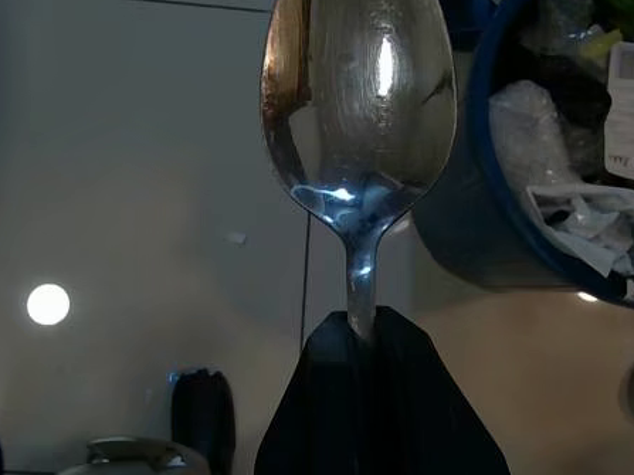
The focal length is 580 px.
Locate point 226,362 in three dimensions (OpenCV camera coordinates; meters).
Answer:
(-0.100, 0.137, 0.624)

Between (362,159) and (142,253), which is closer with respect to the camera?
(362,159)

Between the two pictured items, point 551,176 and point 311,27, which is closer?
point 311,27

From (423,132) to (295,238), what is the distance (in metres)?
0.534

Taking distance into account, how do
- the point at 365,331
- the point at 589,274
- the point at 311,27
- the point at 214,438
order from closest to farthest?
the point at 365,331 < the point at 311,27 < the point at 589,274 < the point at 214,438

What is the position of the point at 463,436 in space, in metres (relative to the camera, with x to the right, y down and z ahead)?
(0.018, 0.025, 0.071)

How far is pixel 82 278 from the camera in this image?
62.2 cm

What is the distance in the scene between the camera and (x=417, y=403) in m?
0.075

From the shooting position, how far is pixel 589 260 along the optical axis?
0.382 metres

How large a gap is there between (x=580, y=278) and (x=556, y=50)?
0.554 feet

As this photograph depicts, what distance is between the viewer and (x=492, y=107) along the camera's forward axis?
41.0 centimetres

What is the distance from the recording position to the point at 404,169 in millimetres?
120

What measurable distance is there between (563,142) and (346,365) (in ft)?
1.254

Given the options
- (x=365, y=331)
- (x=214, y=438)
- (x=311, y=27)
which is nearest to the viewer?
(x=365, y=331)

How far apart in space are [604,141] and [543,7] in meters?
0.108

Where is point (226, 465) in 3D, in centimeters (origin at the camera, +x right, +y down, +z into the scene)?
(-9.5, 23.9, 59.0)

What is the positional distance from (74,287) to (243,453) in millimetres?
258

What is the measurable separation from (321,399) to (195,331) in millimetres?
571

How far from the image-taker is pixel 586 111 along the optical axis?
0.424 metres

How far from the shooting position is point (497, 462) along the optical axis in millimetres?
70

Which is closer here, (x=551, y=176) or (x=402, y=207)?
(x=402, y=207)

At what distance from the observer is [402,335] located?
0.306 feet

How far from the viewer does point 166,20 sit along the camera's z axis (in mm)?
677
